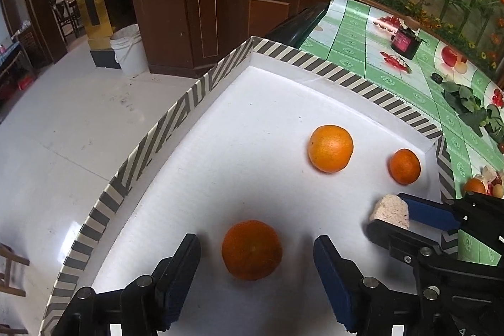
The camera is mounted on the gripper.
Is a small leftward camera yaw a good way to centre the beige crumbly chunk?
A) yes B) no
B
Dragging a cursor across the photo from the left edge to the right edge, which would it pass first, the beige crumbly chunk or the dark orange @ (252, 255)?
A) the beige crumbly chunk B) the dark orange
B
